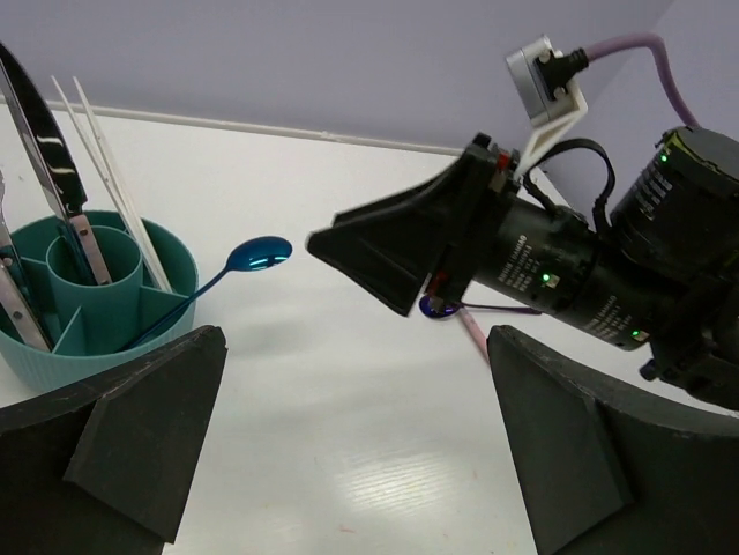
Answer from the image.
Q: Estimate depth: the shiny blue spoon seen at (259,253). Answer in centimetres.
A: 37.4 centimetres
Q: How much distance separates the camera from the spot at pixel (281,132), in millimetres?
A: 741 millimetres
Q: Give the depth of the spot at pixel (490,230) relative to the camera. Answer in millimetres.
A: 235 millimetres
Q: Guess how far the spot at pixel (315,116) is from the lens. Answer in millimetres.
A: 763 millimetres
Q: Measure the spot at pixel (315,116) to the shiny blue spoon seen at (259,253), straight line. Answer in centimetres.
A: 46.7 centimetres
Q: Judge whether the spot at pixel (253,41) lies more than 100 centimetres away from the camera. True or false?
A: false
